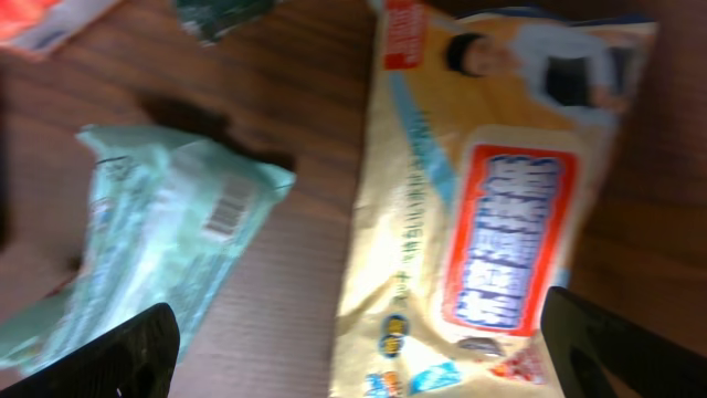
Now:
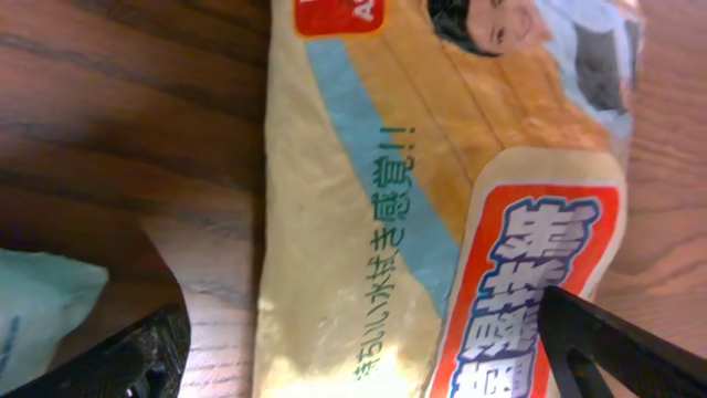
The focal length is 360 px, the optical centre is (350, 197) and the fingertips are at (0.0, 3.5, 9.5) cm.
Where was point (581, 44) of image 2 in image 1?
[551, 67]
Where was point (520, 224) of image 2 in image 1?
[503, 171]
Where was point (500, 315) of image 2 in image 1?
[500, 232]
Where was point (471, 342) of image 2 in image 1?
[478, 245]
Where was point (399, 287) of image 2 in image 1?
[429, 195]
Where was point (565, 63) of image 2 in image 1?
[533, 79]
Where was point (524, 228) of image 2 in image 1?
[506, 174]
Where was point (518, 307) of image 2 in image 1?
[514, 231]
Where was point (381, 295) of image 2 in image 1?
[419, 197]
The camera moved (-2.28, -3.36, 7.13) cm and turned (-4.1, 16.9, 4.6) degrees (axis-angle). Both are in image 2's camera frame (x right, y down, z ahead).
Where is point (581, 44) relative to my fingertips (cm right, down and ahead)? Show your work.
In image 1: (551, 67)
Lens distortion: small
With the camera's turn undone = (551, 67) rotated by (4.1, -16.9, -4.6) degrees = (421, 42)
Parallax in x = 421 − 581 = -160 px
Pixels from centre = 421 − 350 = 71 px
Depth = (focal length × move right − pixels from centre × move ahead) ÷ parallax = (360 × (-2.28) − 71 × 7.13) ÷ (-160) = (-820.8 − 506.23) ÷ (-160) = -1327.03 ÷ (-160) = 8.3 cm
Right of the camera = (x − centre x) × depth ÷ focal length = (581 − 350) × 8.3 ÷ 360 = 5.3 cm
Down from the camera = (y − centre y) × depth ÷ focal length = (44 − 197) × 8.3 ÷ 360 = -3.5 cm
Offset = (right, down, depth) − fingertips = (5.3, -3.5, 8.3) − (0.0, 3.5, 9.5) = (5.3, -7.0, -1.2) cm
Between the fingers? no
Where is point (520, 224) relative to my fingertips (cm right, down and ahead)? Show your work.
In image 1: (503, 171)
Lens distortion: small
With the camera's turn undone = (503, 171) rotated by (4.1, -16.9, -4.6) degrees = (386, 140)
Parallax in x = 386 − 520 = -134 px
Pixels from centre = 386 − 350 = 36 px
Depth = (focal length × move right − pixels from centre × move ahead) ÷ parallax = (360 × (-2.28) − 36 × 7.13) ÷ (-134) = (-820.8 − 256.68) ÷ (-134) = -1077.48 ÷ (-134) = 8.0 cm
Right of the camera = (x − centre x) × depth ÷ focal length = (520 − 350) × 8.0 ÷ 360 = 3.8 cm
Down from the camera = (y − centre y) × depth ÷ focal length = (224 − 197) × 8.0 ÷ 360 = 0.6 cm
Offset = (right, down, depth) − fingertips = (3.8, 0.6, 8.0) − (0.0, 3.5, 9.5) = (3.8, -2.9, -1.5) cm
Between the fingers? no
